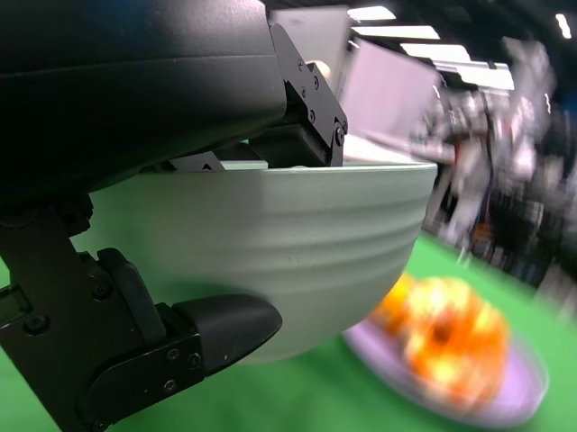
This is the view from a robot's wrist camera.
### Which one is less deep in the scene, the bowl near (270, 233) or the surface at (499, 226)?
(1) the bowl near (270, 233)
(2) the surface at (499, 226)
1

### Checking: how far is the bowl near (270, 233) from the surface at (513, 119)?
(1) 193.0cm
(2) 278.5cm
2

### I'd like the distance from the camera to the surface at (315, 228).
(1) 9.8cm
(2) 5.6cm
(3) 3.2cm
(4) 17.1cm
1

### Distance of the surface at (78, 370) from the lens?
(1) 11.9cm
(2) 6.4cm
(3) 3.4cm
2

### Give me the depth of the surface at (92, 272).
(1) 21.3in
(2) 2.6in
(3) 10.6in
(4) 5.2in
2

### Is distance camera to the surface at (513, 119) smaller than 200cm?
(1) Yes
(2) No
2

